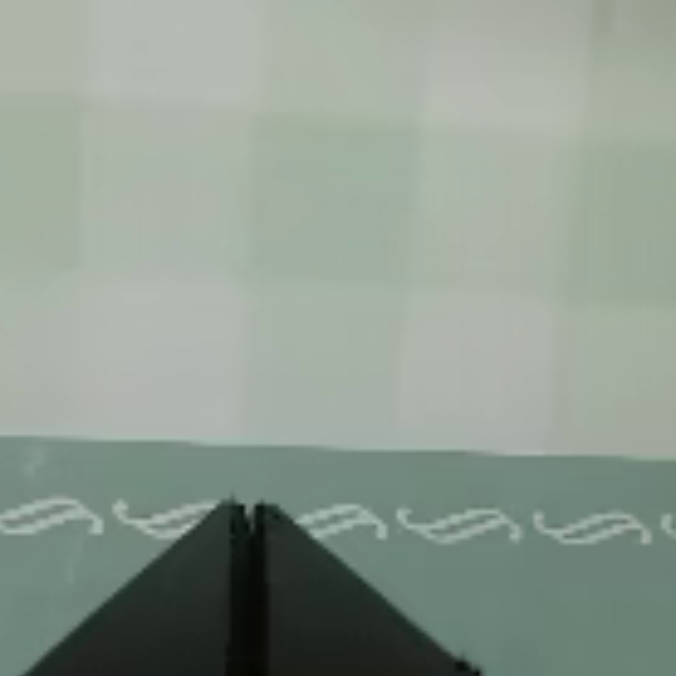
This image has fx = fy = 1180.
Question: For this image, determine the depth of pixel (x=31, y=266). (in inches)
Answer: roughly 10.6 inches

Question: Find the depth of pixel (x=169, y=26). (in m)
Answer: roughly 0.269 meters

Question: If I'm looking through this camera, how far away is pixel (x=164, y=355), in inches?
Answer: roughly 10.9 inches

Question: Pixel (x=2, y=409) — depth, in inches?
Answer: roughly 10.7 inches

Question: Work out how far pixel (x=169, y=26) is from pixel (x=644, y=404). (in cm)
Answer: roughly 14.9 centimeters

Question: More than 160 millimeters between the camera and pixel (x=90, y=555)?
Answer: yes

